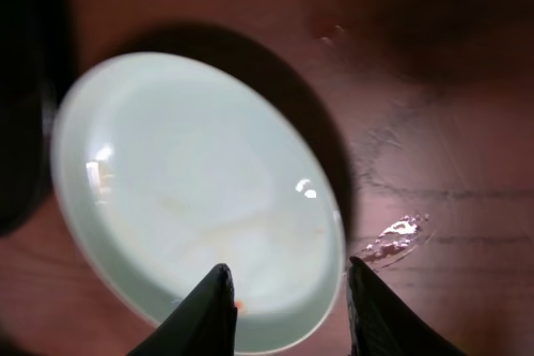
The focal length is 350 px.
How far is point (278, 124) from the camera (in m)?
0.165
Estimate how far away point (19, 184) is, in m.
0.254
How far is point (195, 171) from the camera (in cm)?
19.2
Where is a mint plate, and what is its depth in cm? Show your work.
Pixel: (191, 189)
Edges: (77, 83), (319, 326)
Apparent size = sqrt((319 - 77)**2 + (326 - 83)**2) = 343 px
Physical size ~ 17.9 cm
Distance = focal length * physical size / apparent size = 350 * 17.9 / 343 = 18.3 cm
